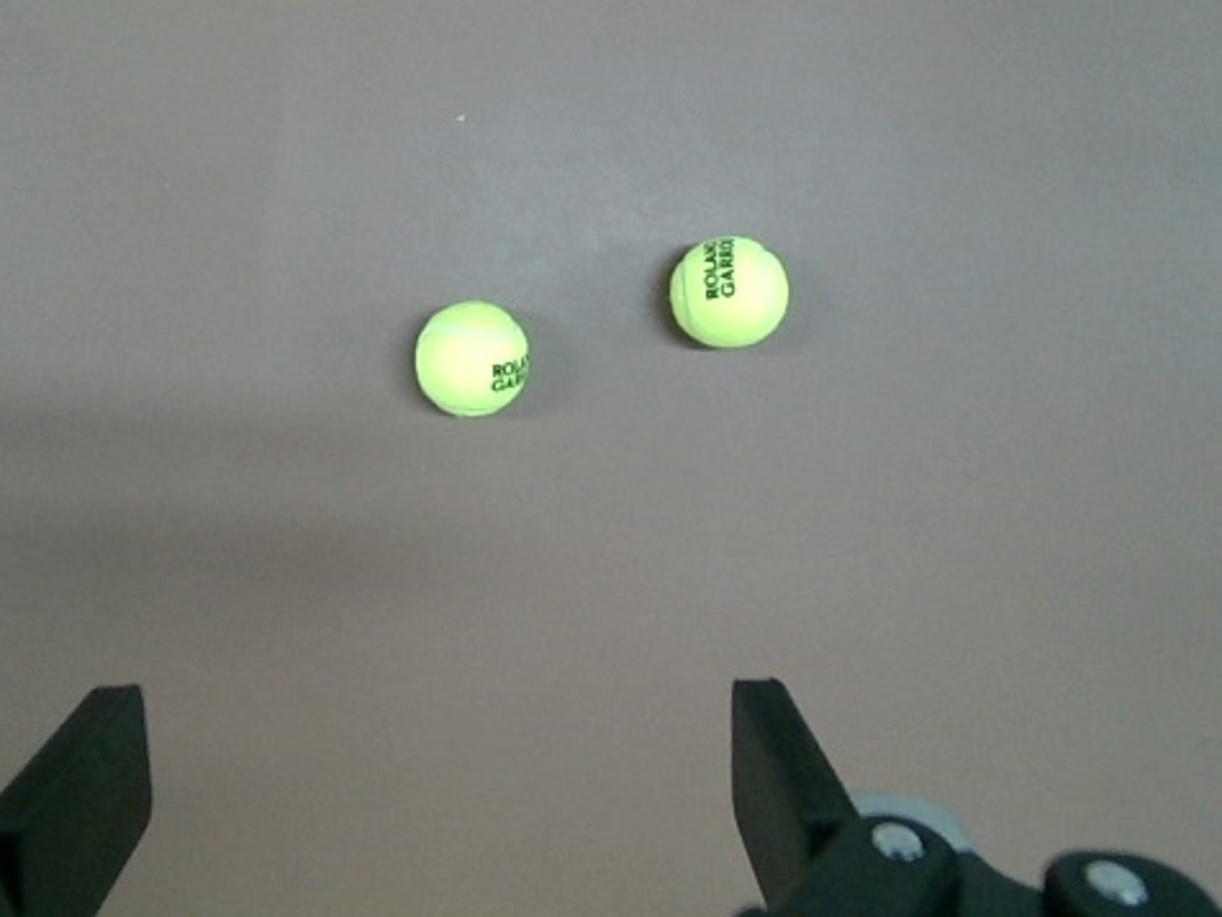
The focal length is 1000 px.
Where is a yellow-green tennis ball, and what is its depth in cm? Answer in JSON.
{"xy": [468, 348], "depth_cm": 56.6}
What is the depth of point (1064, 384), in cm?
64.6
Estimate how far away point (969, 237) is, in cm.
63.9
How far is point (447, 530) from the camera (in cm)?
62.6
